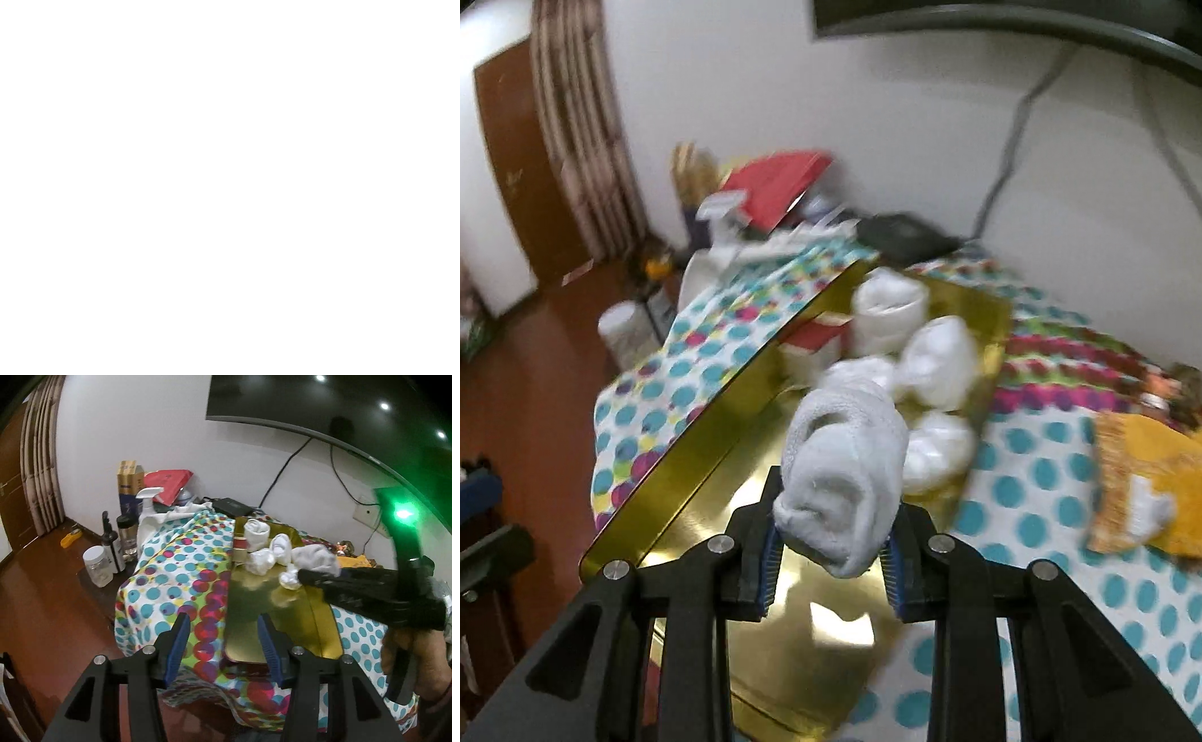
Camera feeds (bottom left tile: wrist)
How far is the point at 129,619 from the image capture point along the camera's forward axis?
0.25 m

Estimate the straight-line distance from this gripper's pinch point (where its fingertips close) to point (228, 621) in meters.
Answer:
0.12

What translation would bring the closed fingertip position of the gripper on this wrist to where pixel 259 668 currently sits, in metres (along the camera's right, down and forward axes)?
(0.040, 0.071, 0.030)

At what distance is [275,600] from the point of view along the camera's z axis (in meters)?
0.28

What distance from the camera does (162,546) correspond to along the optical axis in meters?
0.39

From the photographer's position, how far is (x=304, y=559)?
0.20 metres

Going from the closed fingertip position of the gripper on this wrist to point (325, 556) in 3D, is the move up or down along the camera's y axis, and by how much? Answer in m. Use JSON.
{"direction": "up", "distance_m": 0.051}

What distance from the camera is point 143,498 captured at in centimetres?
44.0

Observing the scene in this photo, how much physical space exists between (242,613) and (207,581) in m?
0.09

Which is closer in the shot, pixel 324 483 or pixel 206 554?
pixel 206 554

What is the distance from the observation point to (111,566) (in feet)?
1.46

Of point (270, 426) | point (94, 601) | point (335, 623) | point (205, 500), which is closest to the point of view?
point (335, 623)

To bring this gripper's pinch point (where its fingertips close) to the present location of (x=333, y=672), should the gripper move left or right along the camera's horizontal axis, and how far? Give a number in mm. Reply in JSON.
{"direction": "right", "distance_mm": 52}

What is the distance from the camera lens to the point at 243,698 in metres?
0.17

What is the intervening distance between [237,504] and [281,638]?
52.1 centimetres

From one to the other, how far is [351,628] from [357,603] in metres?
0.23

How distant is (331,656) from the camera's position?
7.03 inches

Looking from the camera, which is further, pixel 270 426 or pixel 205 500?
pixel 205 500

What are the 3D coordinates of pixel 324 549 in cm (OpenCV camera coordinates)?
(12.5, -2.5, 18.6)

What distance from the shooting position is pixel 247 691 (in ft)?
0.56

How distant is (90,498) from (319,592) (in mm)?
1606

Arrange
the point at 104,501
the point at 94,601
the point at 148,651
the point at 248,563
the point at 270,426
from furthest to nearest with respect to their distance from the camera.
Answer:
the point at 104,501 > the point at 94,601 > the point at 270,426 > the point at 248,563 > the point at 148,651

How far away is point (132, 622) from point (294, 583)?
11.09 inches

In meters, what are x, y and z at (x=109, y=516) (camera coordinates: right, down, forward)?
(-0.817, -0.382, 1.014)

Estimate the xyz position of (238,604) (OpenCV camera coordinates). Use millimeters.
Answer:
(23, 55, 267)

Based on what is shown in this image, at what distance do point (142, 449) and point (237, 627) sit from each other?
84.1 cm

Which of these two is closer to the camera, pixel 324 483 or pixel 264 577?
pixel 264 577
